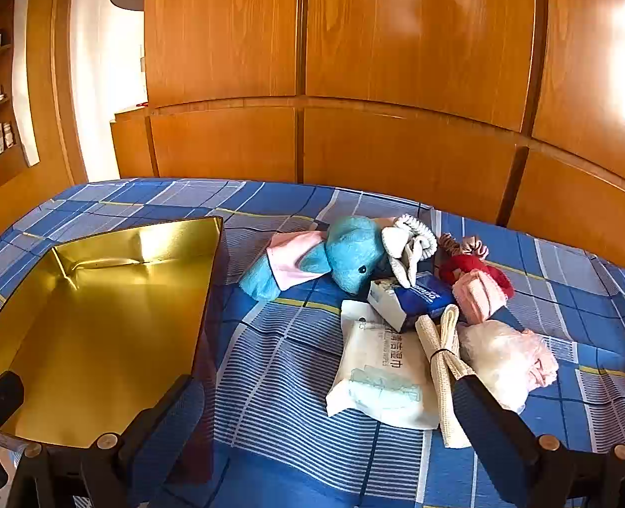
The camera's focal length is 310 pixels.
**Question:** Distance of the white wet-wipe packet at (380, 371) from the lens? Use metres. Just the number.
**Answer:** 0.203

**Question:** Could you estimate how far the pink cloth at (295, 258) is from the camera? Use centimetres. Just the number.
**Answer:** 27.8

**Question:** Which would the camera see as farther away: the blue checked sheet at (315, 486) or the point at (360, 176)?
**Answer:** point at (360, 176)

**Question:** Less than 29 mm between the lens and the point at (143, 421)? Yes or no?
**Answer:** No.

